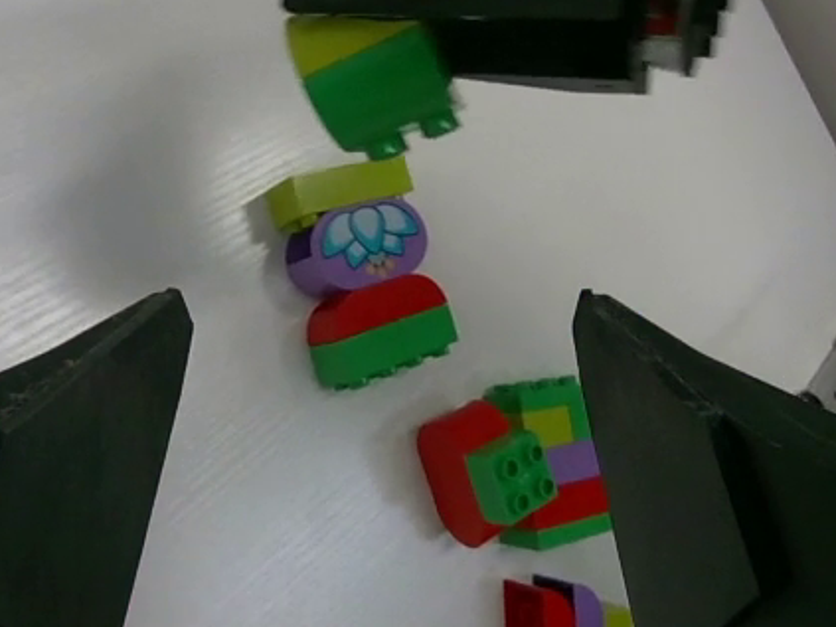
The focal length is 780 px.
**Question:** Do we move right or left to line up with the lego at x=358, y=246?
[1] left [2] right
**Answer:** 1

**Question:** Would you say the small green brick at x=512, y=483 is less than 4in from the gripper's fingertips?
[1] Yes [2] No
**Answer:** 2

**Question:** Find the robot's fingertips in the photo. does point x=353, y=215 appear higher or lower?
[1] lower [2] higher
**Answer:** 2

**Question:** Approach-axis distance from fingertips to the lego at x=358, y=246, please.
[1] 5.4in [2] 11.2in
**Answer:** 1

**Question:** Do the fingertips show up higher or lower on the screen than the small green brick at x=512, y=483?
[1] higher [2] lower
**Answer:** 1

